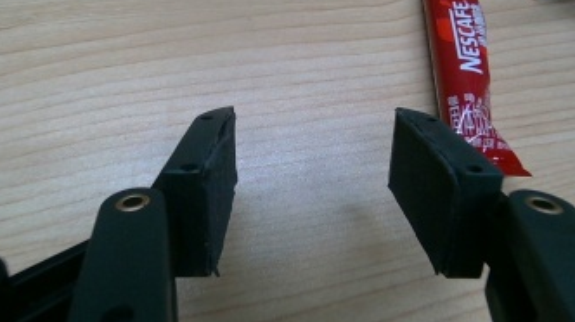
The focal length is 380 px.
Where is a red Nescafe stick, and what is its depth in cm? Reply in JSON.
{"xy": [456, 21], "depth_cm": 14.4}
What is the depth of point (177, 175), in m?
0.065
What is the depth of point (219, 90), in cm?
13.6
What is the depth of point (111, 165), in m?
0.118
